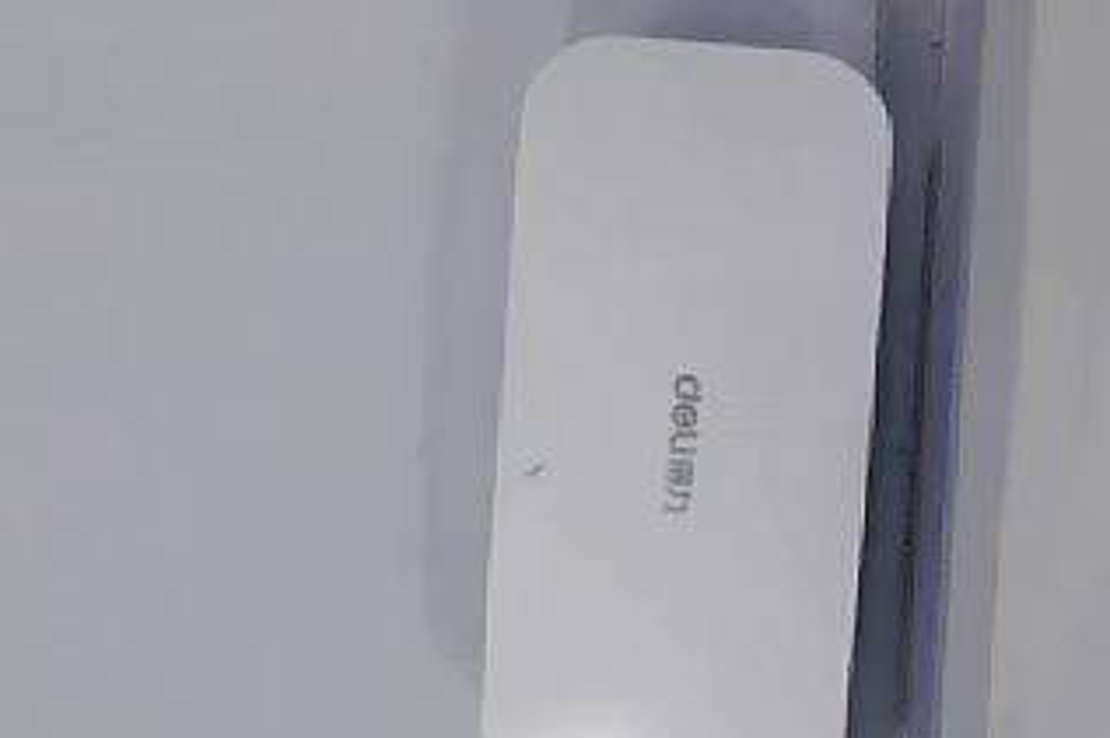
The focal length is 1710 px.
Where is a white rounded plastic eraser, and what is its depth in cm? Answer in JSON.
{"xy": [698, 180], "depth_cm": 28.1}
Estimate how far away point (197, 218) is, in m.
0.313
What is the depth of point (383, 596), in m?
0.317
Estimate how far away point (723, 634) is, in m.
0.286
